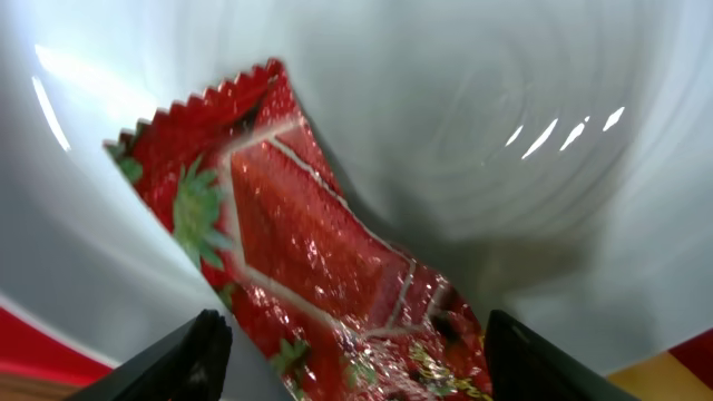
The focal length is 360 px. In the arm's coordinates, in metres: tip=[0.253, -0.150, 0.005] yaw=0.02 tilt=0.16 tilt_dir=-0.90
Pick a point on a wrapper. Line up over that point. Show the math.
Wrapper: pixel (362, 328)
Where the gripper would land: (353, 329)
Error right in the image ~ 0.001 m
Error up in the image ~ 0.013 m
Image right, in the arm's axes = (cos(yaw), sin(yaw)) = (cos(0.02), sin(0.02)) = (1.000, 0.020)
Image up, in the arm's axes = (-sin(yaw), cos(yaw)) = (-0.020, 1.000)
Move = error right * image right + error up * image up = 0.001 * (1.000, 0.020) + 0.013 * (-0.020, 1.000) = (0.001, 0.013) m
Target = tip + move = (0.253, -0.150) + (0.001, 0.013) = (0.254, -0.137) m
Length of the move = sqrt(0.001**2 + 0.013**2) = 0.013 m
Lined up to begin with (within 0.02 m)? 0.013 < 0.02, so yes
